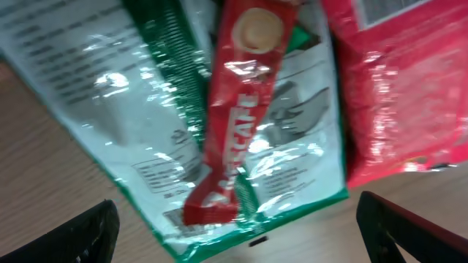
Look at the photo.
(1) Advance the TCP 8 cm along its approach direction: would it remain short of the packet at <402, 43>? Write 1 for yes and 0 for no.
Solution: 0
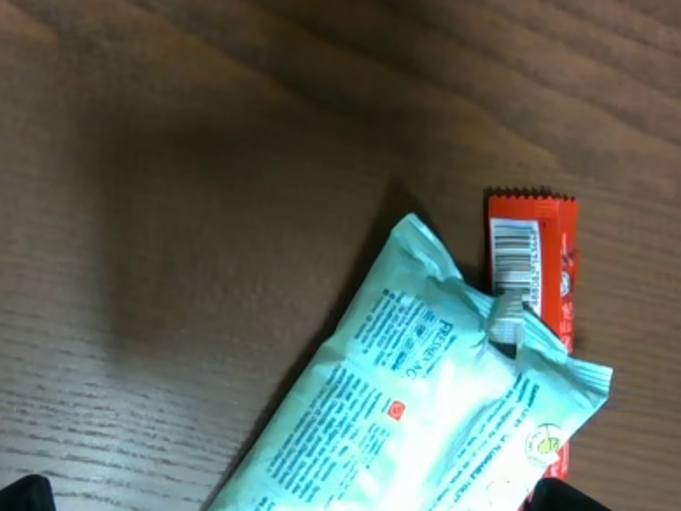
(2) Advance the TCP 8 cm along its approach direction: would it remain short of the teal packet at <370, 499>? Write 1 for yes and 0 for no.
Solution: 0
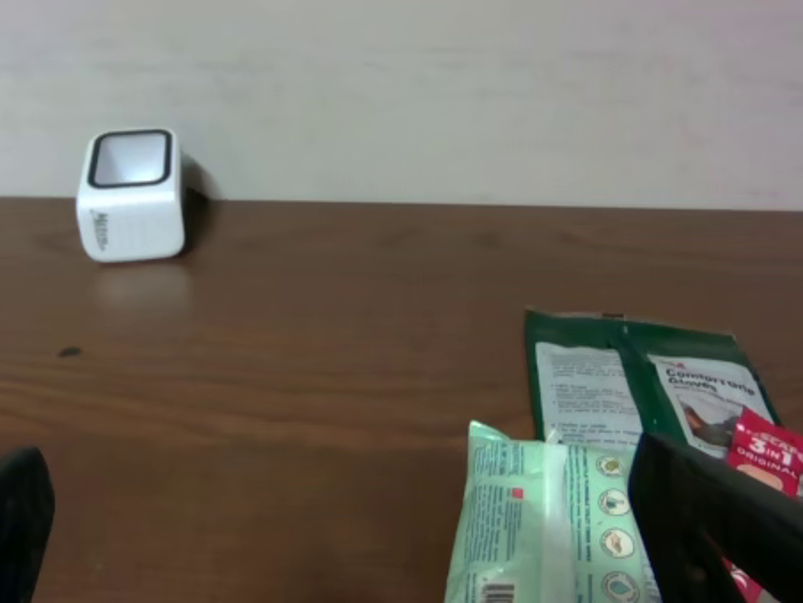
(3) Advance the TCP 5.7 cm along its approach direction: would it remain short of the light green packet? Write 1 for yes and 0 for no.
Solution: 1
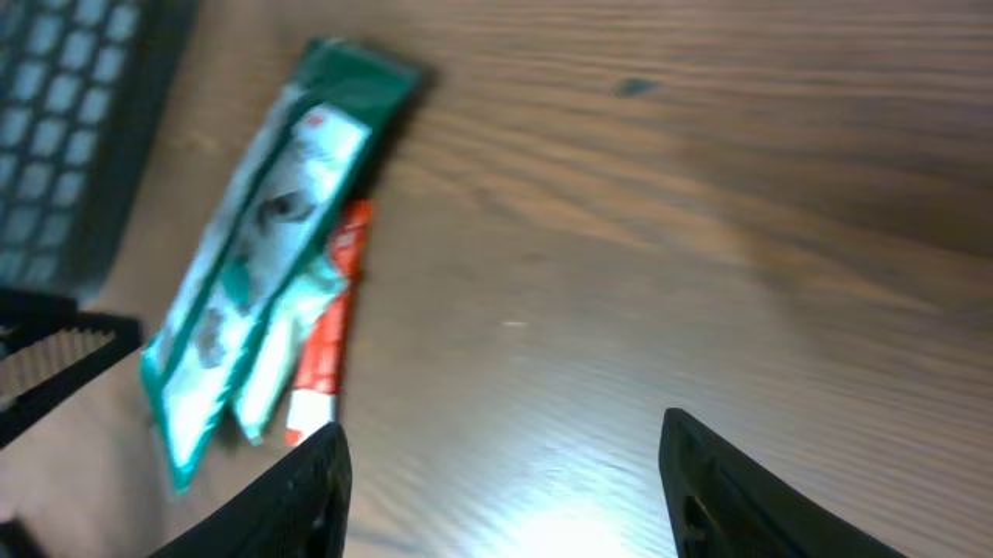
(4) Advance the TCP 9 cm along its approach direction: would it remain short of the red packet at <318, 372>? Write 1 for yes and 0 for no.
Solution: 1
